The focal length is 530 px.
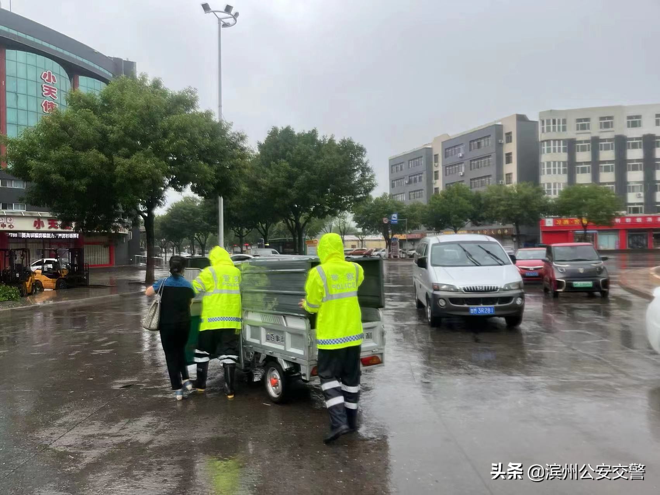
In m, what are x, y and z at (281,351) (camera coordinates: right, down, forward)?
(-0.52, 1.10, 5.59)

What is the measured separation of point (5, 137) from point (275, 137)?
17107 mm

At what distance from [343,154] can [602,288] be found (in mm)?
21448

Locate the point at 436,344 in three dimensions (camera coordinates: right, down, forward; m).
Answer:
(1.75, 1.59, 8.65)

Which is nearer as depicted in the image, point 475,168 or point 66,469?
point 66,469

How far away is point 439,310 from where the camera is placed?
383 inches

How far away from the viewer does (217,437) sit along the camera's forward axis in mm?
4699

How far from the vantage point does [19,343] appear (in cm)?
1012

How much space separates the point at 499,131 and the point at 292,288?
6613cm

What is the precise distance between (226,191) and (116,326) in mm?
13651

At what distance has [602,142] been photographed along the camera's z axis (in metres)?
62.6

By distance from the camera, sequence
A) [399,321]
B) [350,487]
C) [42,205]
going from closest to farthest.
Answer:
[350,487] → [399,321] → [42,205]

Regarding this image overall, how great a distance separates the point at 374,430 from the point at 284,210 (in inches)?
1234

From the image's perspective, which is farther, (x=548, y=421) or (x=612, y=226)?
(x=612, y=226)

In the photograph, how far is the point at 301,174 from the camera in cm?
3322

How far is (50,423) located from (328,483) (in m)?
3.12

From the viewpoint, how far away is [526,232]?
63094 mm

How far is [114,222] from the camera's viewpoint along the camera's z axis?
2520 centimetres

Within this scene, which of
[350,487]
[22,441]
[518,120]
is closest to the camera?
[350,487]

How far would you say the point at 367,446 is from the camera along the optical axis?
4.42 m

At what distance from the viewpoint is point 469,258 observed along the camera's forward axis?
10.5 meters

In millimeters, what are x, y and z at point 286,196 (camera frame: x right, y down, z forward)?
(-2817, -3267, 34062)
